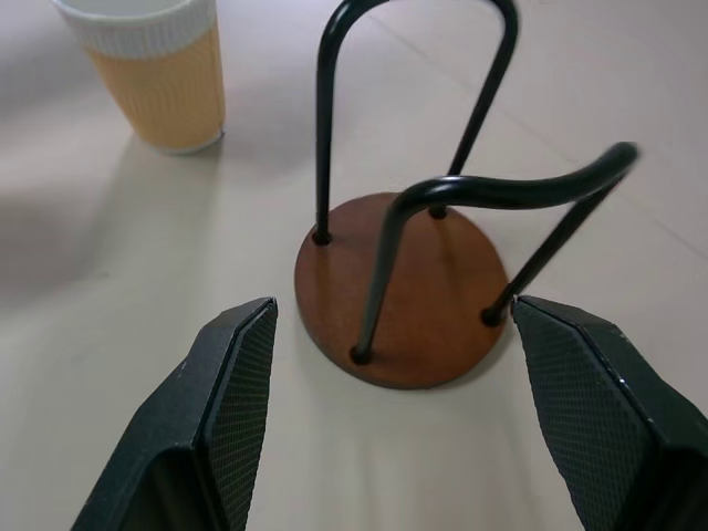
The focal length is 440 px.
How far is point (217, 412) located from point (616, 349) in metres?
0.064

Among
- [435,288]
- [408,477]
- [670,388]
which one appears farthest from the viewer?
[435,288]

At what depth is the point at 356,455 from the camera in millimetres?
182

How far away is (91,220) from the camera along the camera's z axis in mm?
232

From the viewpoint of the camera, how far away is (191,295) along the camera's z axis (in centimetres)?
21.3

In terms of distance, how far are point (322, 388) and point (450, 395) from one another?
0.191ft

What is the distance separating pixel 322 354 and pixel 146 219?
0.122m

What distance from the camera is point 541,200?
0.316ft

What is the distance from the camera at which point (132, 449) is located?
58 millimetres

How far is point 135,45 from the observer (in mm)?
195

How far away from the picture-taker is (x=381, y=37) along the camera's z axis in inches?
13.37

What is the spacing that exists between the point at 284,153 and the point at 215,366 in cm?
21.6

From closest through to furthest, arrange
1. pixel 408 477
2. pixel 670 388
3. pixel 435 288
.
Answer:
1. pixel 670 388
2. pixel 408 477
3. pixel 435 288

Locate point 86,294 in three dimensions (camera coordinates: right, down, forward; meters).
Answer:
(-0.128, 0.015, 0.210)

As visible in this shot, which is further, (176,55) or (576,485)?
(176,55)

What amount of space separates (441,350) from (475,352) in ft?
0.051

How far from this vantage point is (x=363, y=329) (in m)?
0.166

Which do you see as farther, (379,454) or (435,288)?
(435,288)

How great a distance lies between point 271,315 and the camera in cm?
9.7

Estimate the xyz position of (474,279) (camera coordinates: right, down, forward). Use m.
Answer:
(0.063, 0.008, 0.224)

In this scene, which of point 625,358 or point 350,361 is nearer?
point 625,358

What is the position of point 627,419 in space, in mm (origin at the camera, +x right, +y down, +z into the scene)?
(40, 22, 62)

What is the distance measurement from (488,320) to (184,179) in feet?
0.602
